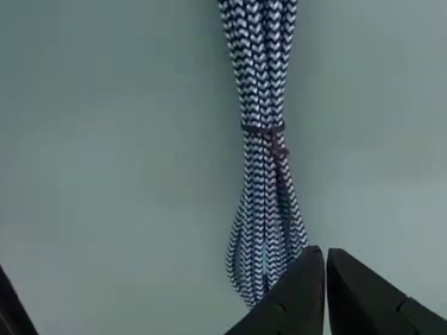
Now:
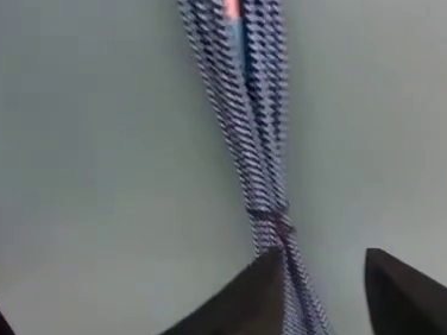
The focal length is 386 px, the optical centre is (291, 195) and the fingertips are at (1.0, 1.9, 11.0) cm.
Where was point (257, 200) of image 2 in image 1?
[254, 115]
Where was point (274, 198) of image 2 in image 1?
[271, 115]
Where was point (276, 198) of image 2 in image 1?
[273, 116]
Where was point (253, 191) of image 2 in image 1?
[252, 104]
